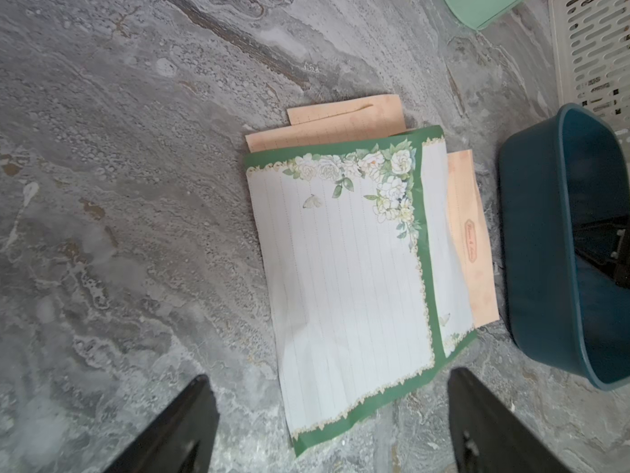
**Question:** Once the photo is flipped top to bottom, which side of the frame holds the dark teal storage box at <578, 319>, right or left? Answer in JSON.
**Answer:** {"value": "right"}

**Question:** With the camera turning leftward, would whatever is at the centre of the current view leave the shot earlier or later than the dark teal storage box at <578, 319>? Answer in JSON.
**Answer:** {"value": "later"}

